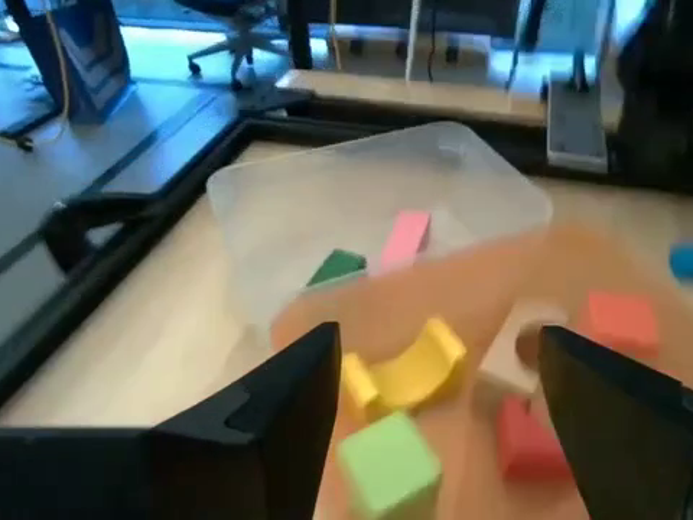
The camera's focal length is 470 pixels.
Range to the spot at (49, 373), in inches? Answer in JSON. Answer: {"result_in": 11.0}
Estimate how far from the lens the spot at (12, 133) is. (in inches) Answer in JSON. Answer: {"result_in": 97.3}
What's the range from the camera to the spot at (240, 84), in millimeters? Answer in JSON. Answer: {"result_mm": 2910}
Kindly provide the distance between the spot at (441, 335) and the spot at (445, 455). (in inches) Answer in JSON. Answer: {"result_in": 2.3}
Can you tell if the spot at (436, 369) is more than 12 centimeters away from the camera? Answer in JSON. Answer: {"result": true}
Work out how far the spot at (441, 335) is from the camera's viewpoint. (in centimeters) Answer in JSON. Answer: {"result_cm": 23.9}
